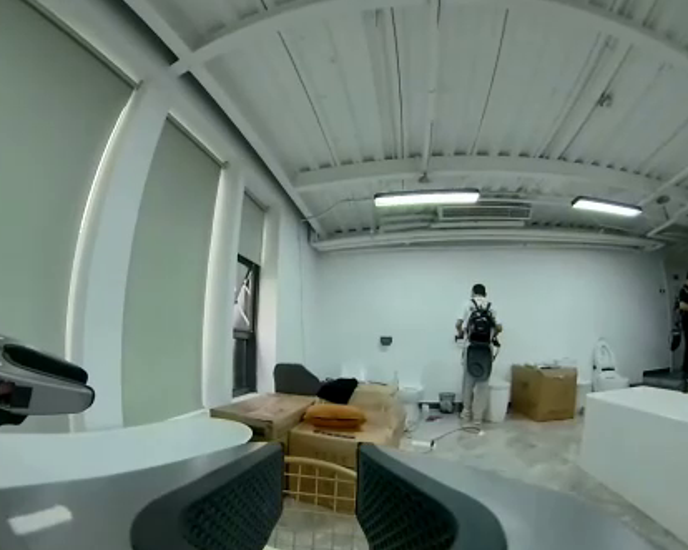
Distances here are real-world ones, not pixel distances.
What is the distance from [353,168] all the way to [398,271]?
1.75 m

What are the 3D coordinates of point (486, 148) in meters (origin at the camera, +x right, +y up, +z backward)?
(1.431, 1.312, -2.343)

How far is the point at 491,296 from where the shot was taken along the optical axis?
11.294 feet

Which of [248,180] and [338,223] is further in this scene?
[338,223]

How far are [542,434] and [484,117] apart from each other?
10.038 feet

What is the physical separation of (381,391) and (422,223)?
2633 millimetres

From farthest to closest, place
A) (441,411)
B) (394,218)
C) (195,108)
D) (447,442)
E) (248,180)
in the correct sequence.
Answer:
(394,218)
(441,411)
(248,180)
(447,442)
(195,108)

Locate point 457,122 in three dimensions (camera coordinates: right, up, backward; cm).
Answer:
(101.2, 138.1, -206.2)

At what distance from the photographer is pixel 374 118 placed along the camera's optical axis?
2.12 m

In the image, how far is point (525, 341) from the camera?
10.324ft

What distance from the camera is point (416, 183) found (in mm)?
2980

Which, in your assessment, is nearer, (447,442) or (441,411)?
(447,442)

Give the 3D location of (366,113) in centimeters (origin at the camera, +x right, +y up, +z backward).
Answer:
(21.0, 140.2, -207.0)

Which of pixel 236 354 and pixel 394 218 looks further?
pixel 394 218

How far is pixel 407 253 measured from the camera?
152.87 inches

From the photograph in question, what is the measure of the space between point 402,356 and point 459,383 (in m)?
0.90

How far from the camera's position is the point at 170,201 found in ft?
4.80

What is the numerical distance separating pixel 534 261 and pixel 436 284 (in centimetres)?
159.4

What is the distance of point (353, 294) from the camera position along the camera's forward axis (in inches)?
152.91

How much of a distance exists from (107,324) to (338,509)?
1.49 m

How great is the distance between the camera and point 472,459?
62.55 inches

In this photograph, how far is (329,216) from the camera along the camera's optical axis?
3.77 m

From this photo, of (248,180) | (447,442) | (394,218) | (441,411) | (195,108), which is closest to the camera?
(195,108)
